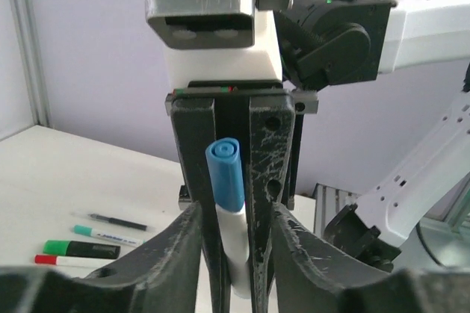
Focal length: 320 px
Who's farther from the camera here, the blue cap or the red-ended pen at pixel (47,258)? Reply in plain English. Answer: The red-ended pen, by depth.
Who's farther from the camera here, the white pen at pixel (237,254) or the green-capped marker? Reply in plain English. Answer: The green-capped marker, by depth.
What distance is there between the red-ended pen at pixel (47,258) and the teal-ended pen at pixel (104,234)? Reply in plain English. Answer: Just about 8.4 cm.
